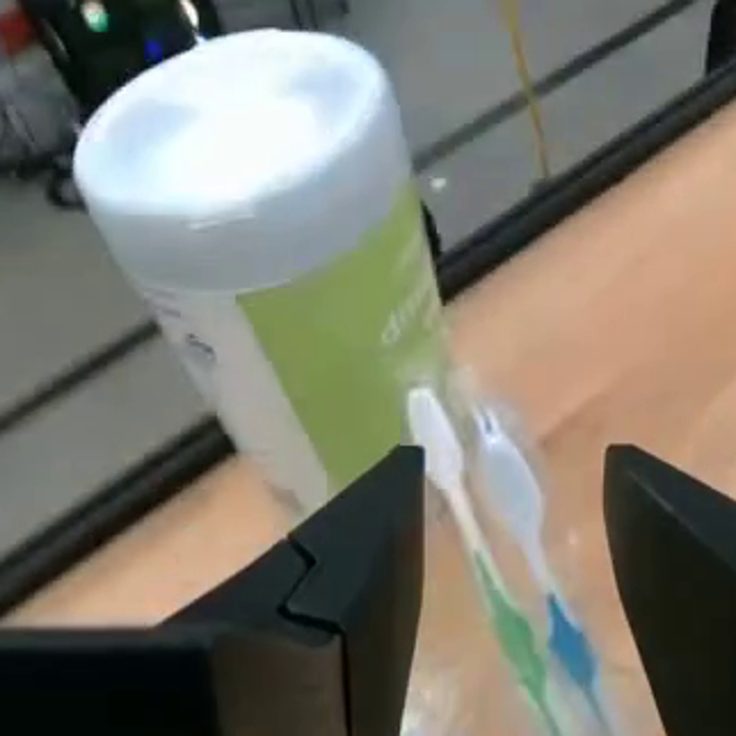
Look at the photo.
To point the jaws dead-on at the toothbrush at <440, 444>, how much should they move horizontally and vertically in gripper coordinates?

11 millimetres left / 50 millimetres down

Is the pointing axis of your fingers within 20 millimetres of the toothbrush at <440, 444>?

no

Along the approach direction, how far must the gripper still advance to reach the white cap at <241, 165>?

123 millimetres

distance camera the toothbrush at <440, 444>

222 millimetres

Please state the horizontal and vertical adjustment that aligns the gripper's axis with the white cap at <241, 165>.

69 millimetres left / 30 millimetres up

